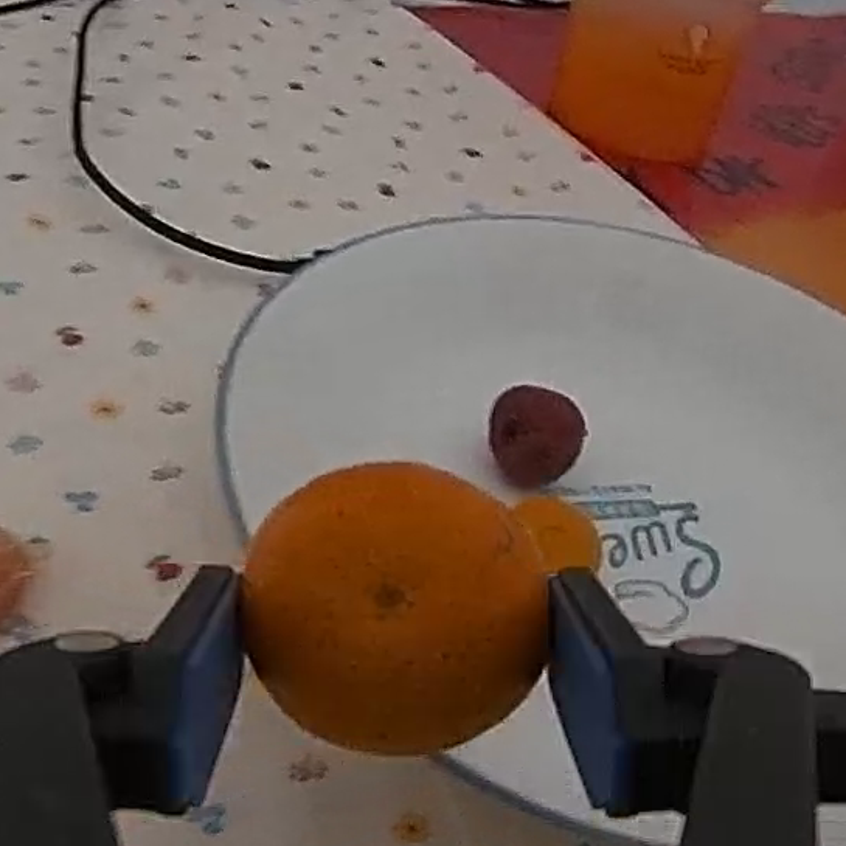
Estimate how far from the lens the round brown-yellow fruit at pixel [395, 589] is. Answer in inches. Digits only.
5.2
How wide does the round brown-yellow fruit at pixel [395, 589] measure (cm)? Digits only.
3.7
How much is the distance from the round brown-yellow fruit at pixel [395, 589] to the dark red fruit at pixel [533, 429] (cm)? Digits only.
15.2
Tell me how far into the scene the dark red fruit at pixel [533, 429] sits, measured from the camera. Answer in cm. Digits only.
28.0
